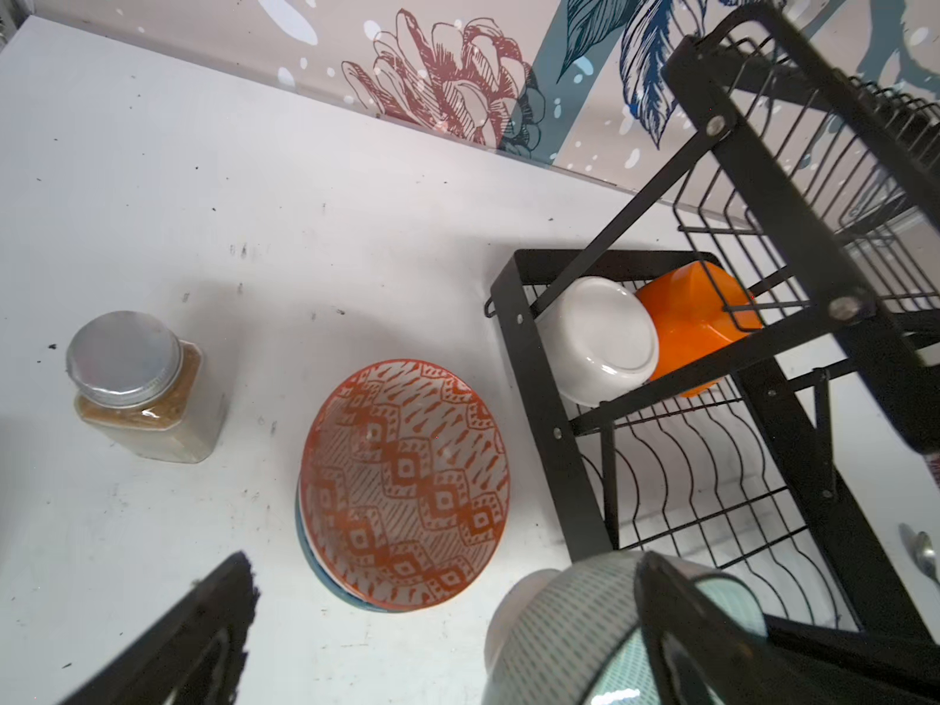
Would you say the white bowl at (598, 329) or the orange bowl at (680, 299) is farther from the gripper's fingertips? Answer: The orange bowl.
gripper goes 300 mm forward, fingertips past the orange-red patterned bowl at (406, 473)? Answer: Yep.
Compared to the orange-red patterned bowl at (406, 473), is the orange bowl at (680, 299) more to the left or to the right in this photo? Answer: Right.
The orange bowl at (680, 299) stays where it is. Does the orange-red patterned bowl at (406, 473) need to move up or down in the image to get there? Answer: Up.
